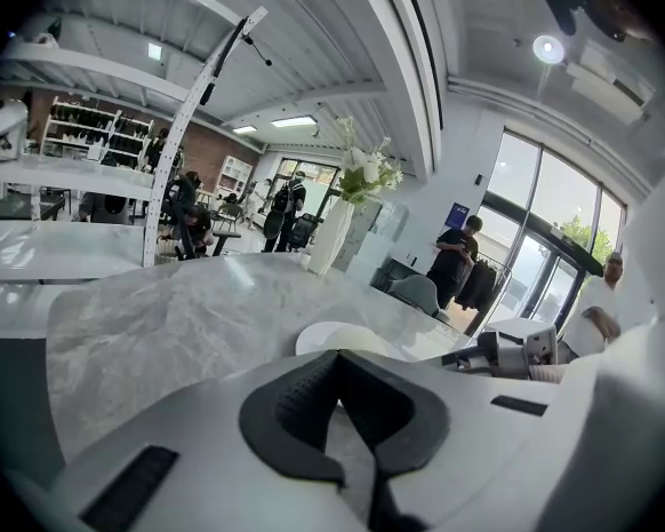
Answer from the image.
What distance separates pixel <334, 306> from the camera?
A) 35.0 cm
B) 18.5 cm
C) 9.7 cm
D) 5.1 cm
A
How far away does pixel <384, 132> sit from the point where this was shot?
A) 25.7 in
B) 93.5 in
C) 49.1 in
B
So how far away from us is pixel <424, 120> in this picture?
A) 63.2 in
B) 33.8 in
A
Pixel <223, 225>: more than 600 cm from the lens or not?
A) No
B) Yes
A
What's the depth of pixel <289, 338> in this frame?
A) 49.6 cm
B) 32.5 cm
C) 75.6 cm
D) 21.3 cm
D
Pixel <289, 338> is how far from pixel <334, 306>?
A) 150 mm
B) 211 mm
A
